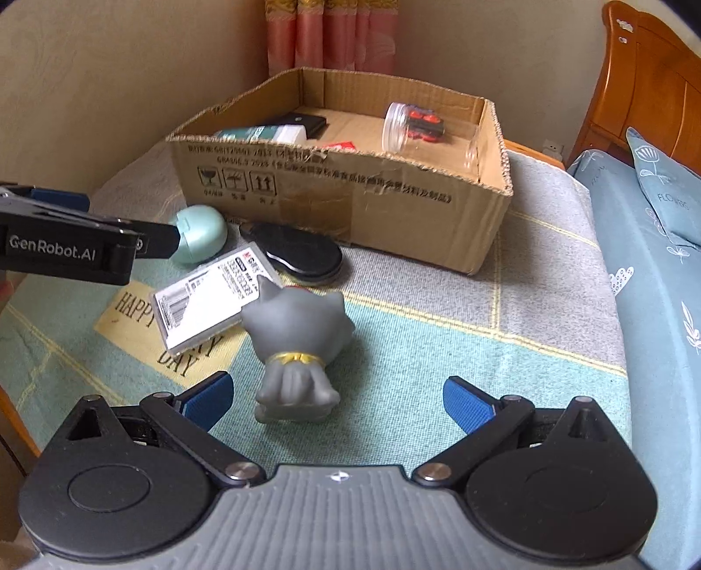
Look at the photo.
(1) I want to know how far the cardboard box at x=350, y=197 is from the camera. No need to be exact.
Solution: around 21 cm
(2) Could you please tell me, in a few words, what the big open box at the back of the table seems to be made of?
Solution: Brown corrugated cardboard
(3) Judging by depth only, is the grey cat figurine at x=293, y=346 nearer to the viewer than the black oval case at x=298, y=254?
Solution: yes
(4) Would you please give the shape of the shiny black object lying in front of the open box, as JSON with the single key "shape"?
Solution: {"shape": "oval"}
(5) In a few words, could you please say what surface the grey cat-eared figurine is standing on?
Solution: A cloth-covered table beside a bed
